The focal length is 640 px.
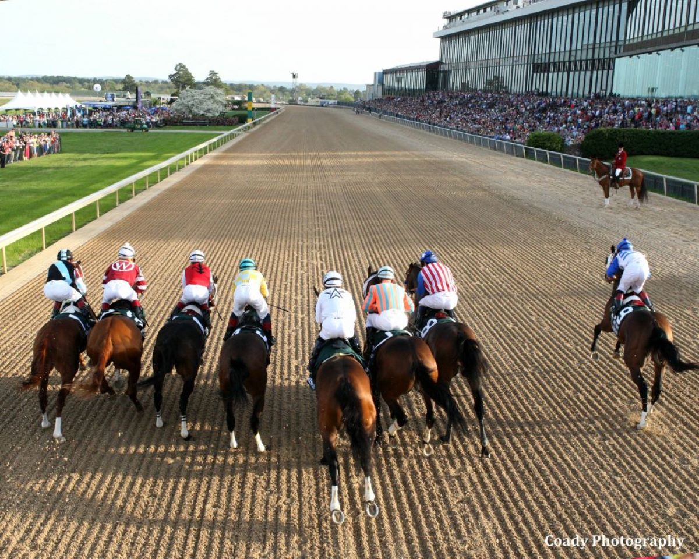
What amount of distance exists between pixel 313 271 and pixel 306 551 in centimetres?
688

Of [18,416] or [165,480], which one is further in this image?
[18,416]

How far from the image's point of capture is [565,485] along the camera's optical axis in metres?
5.14

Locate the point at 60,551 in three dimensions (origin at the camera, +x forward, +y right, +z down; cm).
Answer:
(434, -195, 184)

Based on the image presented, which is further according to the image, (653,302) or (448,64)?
(448,64)

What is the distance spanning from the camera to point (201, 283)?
6516 millimetres

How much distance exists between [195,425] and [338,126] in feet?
149

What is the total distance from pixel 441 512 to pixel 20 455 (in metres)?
3.55

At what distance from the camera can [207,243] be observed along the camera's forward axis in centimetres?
1271

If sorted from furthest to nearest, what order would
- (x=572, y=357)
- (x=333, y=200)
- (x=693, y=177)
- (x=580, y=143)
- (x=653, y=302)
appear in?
(x=580, y=143)
(x=693, y=177)
(x=333, y=200)
(x=653, y=302)
(x=572, y=357)

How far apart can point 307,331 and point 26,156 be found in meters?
23.3

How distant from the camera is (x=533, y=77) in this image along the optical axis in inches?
1999

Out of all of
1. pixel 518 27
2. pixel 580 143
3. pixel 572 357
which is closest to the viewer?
pixel 572 357

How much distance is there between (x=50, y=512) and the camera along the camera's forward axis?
15.5 feet

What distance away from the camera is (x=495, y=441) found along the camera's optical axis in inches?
230

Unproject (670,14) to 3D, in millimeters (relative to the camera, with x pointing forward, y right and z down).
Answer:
(32344, 16164, -13350)

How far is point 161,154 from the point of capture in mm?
29344

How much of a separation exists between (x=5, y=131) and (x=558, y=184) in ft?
121

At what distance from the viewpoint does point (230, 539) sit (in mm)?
4488

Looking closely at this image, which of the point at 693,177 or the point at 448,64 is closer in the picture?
the point at 693,177

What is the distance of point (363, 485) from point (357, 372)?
918 mm

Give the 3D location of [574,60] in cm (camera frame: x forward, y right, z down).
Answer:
(4431, 1552, -1512)

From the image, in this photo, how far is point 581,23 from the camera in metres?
44.3
